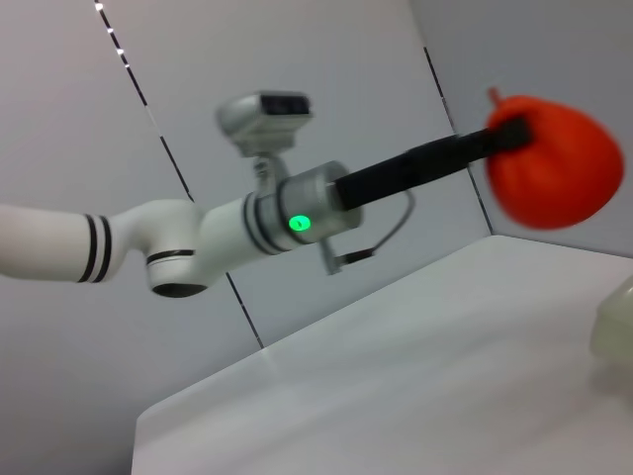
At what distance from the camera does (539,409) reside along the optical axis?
19.14 inches

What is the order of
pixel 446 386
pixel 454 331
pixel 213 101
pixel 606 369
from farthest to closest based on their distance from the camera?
pixel 213 101
pixel 454 331
pixel 446 386
pixel 606 369

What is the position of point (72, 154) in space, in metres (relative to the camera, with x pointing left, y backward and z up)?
(0.332, -0.801, 0.111)

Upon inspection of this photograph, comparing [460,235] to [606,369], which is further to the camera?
[460,235]

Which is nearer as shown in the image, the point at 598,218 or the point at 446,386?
the point at 446,386

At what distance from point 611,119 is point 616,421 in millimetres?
318

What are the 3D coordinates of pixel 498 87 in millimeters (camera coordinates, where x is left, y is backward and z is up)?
(-225, -771, 193)

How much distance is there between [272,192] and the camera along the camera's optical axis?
488 mm

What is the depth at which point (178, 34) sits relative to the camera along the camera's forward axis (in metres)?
0.814

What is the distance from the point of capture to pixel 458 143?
0.420 m

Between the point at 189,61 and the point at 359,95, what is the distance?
24.6 cm

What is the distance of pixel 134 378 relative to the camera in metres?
0.865

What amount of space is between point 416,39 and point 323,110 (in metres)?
0.176

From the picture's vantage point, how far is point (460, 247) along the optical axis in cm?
95.7

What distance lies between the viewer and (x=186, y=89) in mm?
827

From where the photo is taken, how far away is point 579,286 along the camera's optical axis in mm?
666

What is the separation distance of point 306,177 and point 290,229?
0.142 ft
